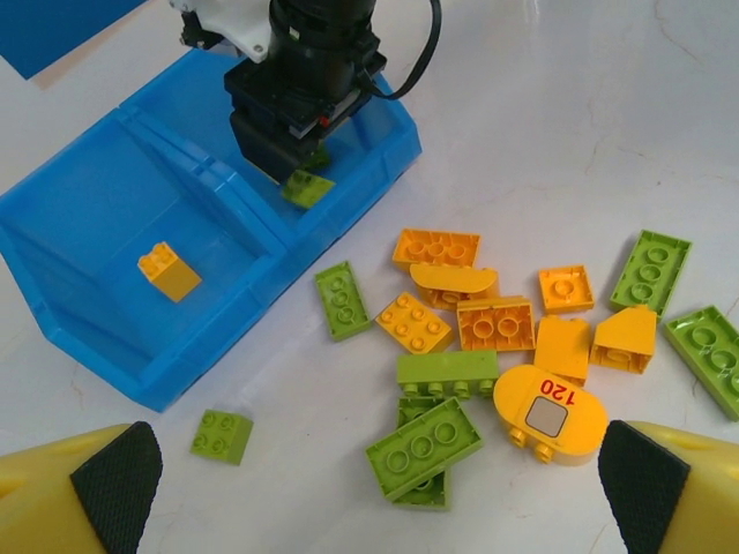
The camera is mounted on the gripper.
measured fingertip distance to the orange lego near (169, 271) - 0.35 meters
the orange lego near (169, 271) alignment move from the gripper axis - Left by 0.18 meters; down by 0.10 meters
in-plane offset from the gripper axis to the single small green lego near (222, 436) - Left by 0.11 meters; down by 0.17 meters
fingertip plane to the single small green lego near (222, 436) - 0.17 meters
